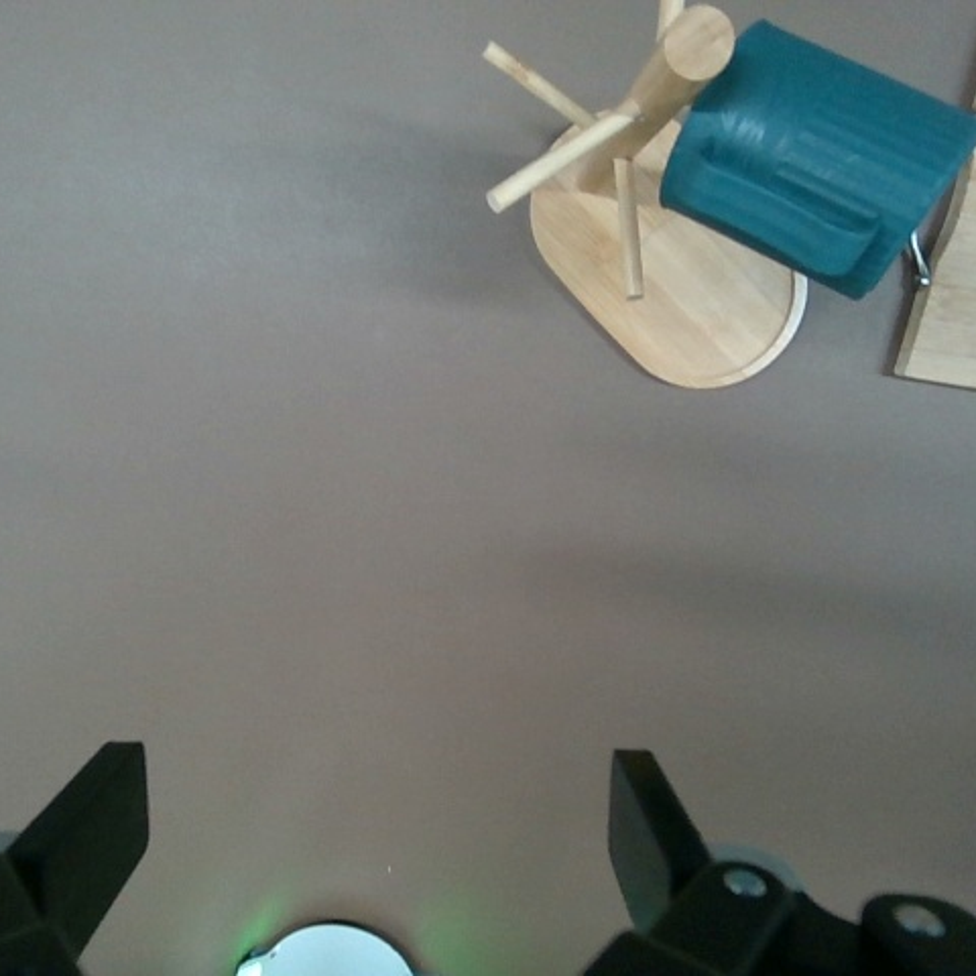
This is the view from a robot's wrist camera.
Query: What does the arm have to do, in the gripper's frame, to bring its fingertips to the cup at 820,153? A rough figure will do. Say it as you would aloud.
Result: right: sixteen centimetres, up: eighteen centimetres and forward: fourteen centimetres
